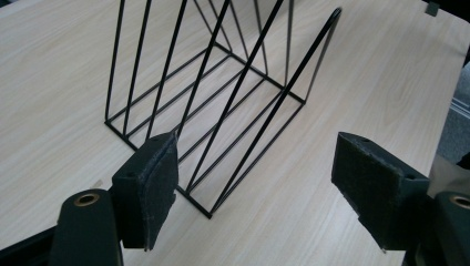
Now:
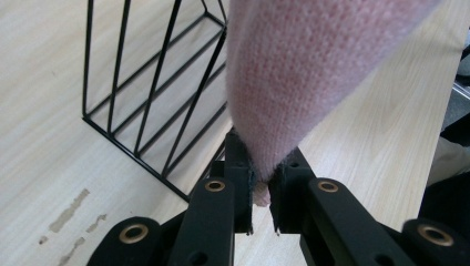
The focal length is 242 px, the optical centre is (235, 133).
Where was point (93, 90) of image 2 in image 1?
[115, 101]
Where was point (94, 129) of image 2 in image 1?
[113, 131]
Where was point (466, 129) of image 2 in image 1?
out of view
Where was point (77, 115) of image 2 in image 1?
[100, 120]
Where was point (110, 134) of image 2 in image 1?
[125, 136]
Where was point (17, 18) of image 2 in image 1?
[66, 47]
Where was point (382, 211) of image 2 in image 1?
hidden
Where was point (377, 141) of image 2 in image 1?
hidden
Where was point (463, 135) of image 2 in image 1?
out of view
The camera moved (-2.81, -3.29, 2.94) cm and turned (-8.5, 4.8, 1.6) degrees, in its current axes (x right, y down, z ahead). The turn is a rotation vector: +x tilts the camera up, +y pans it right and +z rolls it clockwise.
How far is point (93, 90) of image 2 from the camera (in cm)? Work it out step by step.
In image 1: (115, 101)
Lens distortion: small
With the camera's turn undone = (115, 101) rotated by (8.5, -4.8, -1.6) degrees = (83, 65)
Shift in y = 65 − 90 = -25 px
Pixels from centre = 65 − 133 = -68 px
Depth = (focal length × move down − pixels from centre × move ahead) / shift = (242 × (-3.29) − (-68) × 2.94) / (-25) = (-796.18 − (-199.92)) / (-25) = -596.26 / (-25) = 23.9 cm
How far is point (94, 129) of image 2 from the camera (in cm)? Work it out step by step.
In image 1: (113, 131)
Lens distortion: small
With the camera's turn undone = (113, 131) rotated by (8.5, -4.8, -1.6) degrees = (84, 98)
Shift in y = 98 − 129 = -31 px
Pixels from centre = 98 − 133 = -35 px
Depth = (focal length × move down − pixels from centre × move ahead) / shift = (242 × (-3.29) − (-35) × 2.94) / (-31) = (-796.18 − (-102.9)) / (-31) = -693.28 / (-31) = 22.4 cm
